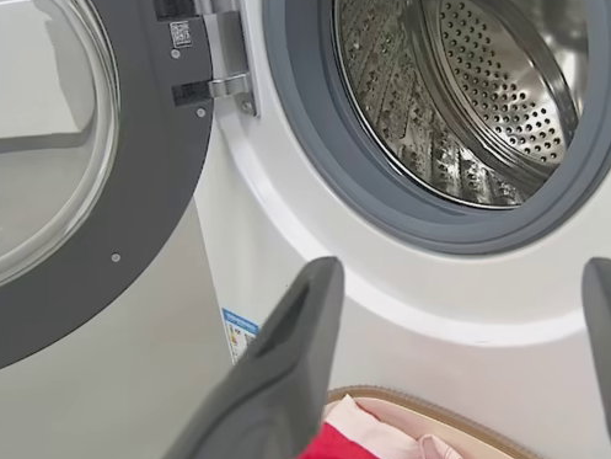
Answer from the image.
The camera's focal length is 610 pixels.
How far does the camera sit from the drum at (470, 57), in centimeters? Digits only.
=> 83.0
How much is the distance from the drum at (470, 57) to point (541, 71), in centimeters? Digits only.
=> 11.1
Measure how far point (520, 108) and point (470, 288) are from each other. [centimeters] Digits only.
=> 39.5
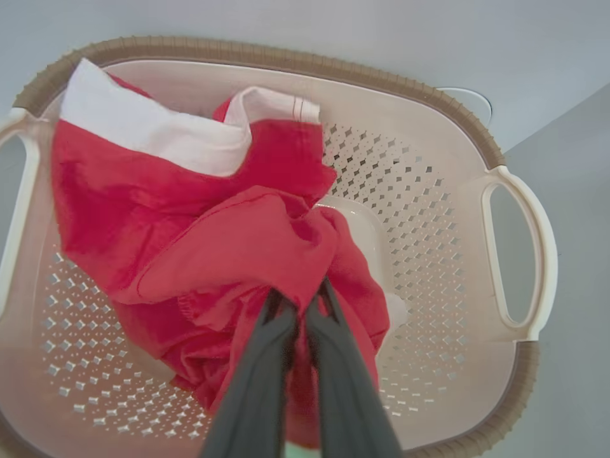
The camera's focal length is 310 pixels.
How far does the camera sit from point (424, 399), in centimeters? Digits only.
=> 18.6
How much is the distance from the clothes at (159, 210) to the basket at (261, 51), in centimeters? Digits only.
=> 12.4
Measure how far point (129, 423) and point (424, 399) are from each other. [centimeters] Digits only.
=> 17.1
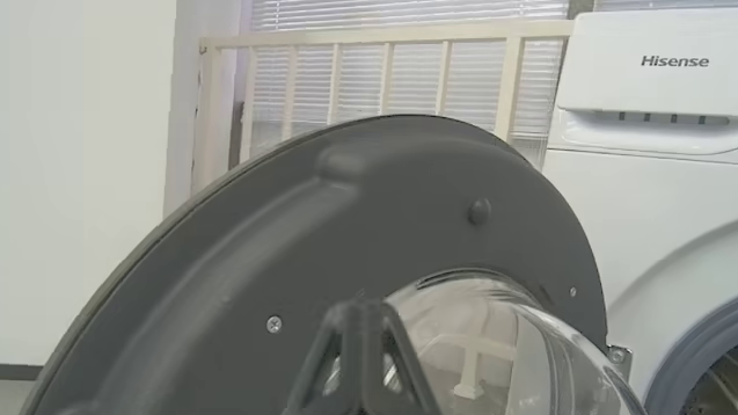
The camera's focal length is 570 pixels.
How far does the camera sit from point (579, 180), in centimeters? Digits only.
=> 53.9
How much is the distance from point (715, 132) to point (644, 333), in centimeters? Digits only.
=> 18.9
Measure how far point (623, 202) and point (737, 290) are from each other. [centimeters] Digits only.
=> 12.2
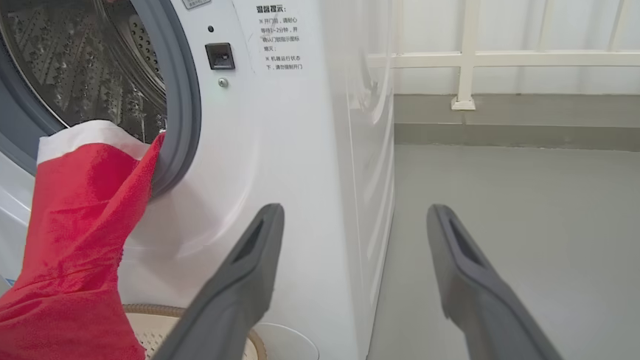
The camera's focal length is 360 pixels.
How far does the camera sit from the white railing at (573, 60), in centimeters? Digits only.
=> 102.7
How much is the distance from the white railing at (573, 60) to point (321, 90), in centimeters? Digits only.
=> 109.4
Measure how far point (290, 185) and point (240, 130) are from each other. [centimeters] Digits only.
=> 7.0
